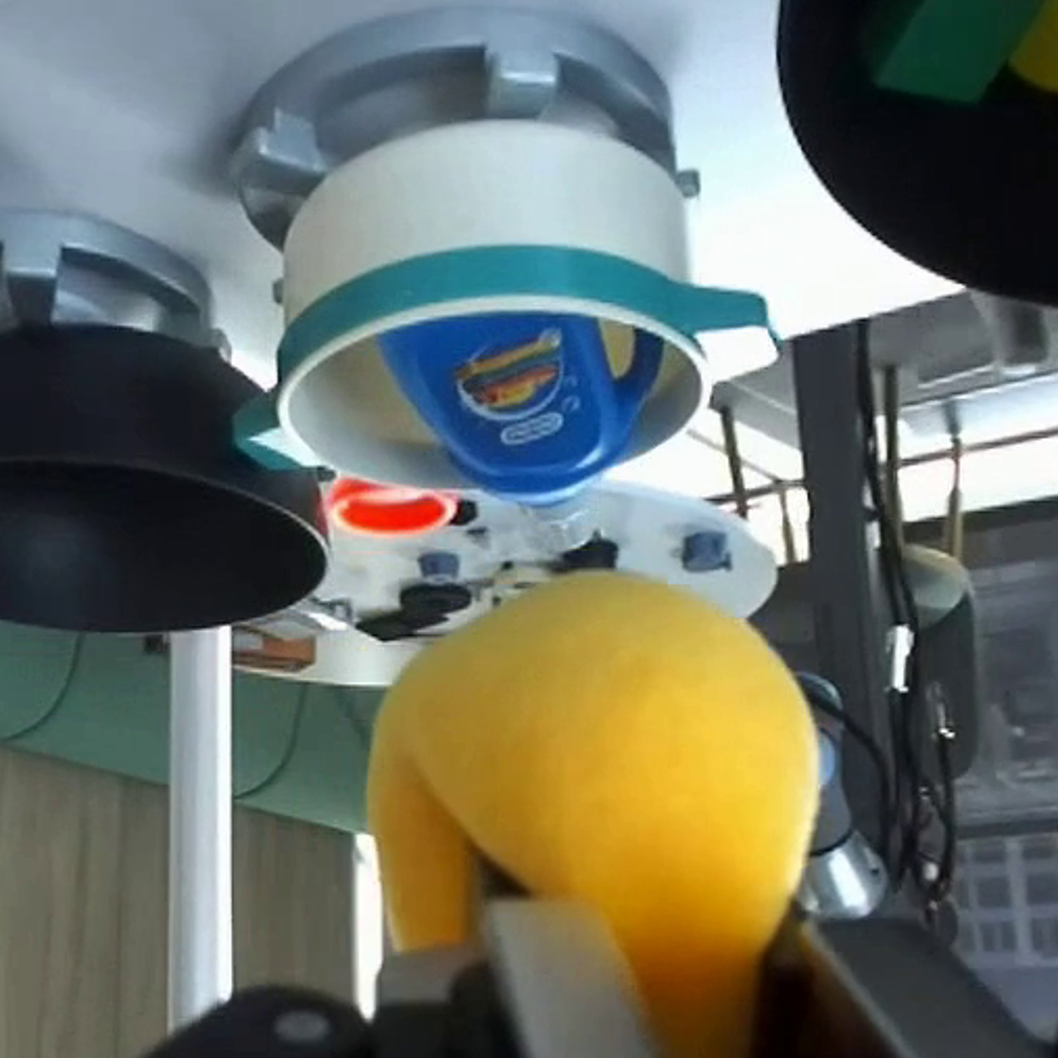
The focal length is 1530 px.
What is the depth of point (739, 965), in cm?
13.7
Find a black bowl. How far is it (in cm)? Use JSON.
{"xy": [59, 506], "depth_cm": 58.6}
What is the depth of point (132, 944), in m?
3.389
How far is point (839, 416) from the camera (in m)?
1.977
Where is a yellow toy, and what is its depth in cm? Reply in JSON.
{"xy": [597, 729], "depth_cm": 13.7}
